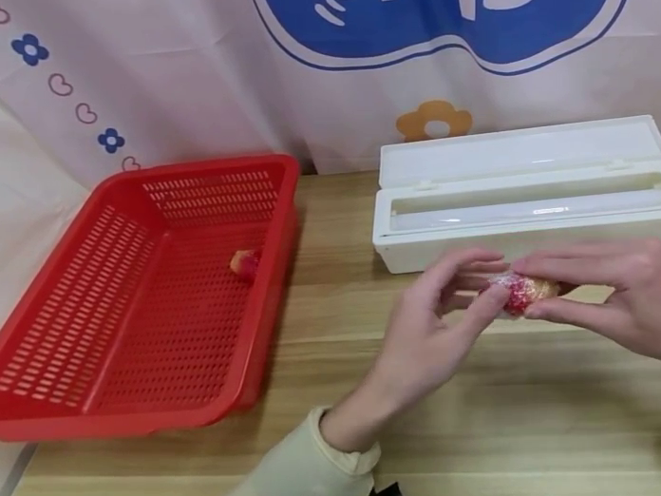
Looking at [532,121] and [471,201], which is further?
[532,121]

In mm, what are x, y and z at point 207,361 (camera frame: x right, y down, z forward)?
(-133, 140, 567)

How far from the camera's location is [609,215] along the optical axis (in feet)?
1.39

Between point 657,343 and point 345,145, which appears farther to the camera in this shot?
point 345,145

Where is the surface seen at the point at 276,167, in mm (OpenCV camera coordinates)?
(-66, -113, 596)

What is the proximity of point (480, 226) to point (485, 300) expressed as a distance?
17.2cm

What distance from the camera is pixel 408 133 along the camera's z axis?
60.8 centimetres

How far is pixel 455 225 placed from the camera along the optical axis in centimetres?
47.4

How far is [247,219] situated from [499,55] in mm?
399

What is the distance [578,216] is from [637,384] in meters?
0.19

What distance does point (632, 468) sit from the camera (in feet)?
1.15

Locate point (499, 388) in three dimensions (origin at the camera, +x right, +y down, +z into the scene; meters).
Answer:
(0.162, 0.153, 0.429)

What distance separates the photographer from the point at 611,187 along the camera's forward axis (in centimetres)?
46.4

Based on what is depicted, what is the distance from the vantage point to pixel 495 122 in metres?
0.58

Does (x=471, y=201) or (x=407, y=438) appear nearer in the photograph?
(x=407, y=438)

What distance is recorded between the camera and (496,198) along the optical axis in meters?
0.50

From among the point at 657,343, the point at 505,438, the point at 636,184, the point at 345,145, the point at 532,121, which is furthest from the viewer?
the point at 345,145

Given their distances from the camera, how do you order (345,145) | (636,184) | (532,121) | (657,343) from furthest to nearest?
(345,145), (532,121), (636,184), (657,343)

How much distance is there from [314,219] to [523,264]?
14.95 inches

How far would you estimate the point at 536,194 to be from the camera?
1.601 ft

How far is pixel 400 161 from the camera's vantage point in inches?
21.41

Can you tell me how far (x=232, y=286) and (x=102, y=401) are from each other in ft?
0.59

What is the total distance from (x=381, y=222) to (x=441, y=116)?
19.2 centimetres
